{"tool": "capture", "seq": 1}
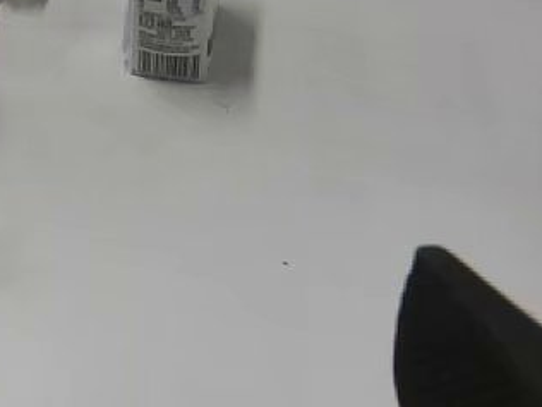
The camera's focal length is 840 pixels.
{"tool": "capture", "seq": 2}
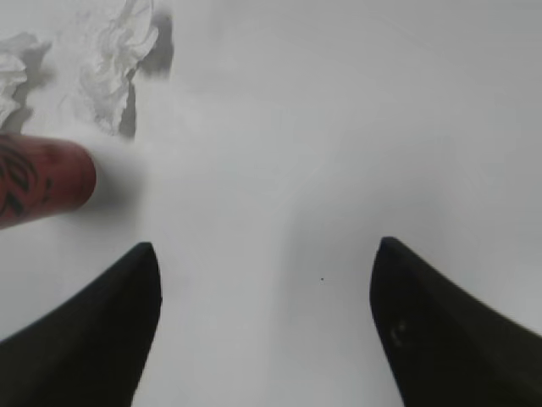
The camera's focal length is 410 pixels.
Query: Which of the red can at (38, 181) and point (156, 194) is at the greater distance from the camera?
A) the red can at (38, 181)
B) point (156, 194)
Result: B)
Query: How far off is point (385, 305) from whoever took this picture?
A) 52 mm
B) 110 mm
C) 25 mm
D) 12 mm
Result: B)
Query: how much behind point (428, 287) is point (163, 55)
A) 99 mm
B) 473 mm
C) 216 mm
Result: C)
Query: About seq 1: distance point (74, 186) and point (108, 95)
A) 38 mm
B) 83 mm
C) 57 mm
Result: C)
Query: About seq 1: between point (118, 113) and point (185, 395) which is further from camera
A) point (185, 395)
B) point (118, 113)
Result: B)
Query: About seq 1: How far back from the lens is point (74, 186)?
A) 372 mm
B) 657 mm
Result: A)
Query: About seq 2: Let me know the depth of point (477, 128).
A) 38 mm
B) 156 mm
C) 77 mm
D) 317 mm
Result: D)
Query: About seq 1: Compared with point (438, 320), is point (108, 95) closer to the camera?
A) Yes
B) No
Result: B)
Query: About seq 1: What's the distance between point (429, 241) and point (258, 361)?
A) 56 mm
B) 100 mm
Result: B)
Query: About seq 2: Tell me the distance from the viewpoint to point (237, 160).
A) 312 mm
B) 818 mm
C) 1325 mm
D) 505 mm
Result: A)
